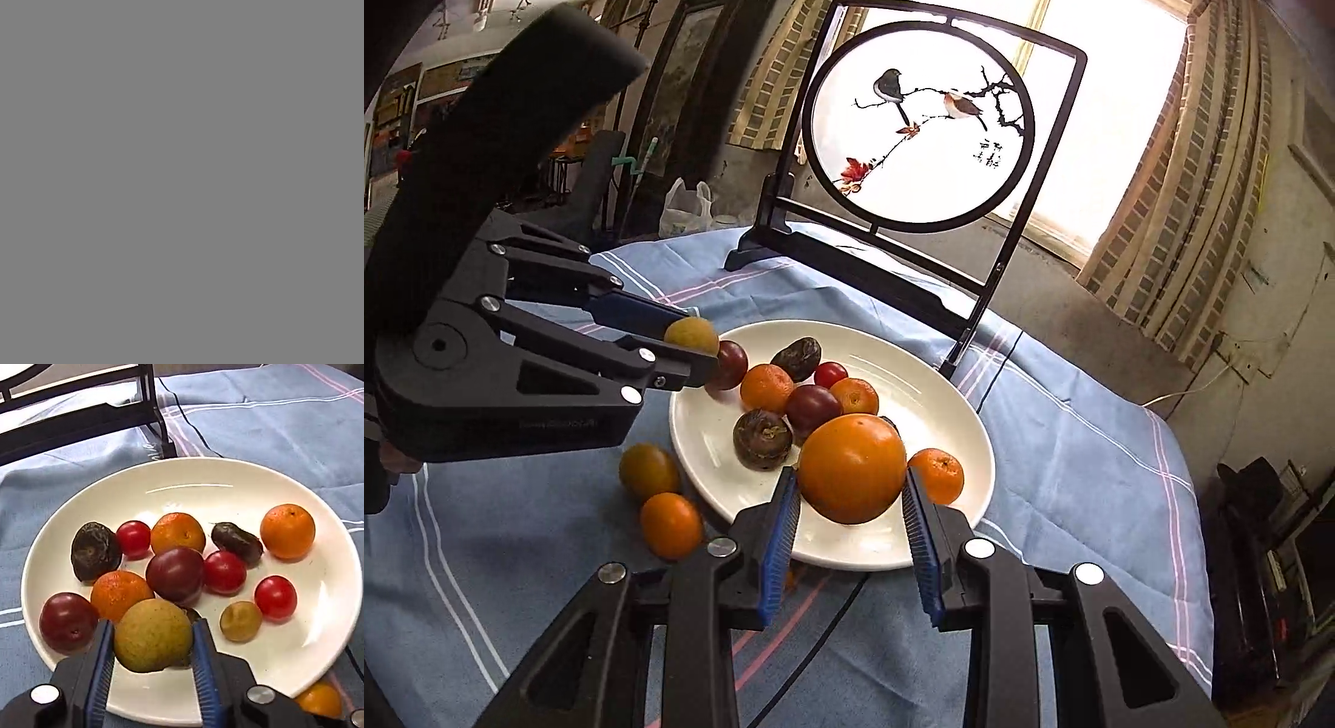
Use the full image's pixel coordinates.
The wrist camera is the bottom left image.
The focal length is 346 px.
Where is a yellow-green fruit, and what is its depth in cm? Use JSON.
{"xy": [152, 634], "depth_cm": 10.8}
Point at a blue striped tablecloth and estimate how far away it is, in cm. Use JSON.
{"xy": [353, 428], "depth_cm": 42.5}
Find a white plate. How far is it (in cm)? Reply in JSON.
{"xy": [314, 658], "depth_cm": 18.6}
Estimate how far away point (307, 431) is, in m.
0.430
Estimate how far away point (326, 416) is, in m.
0.459
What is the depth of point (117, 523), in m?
0.319
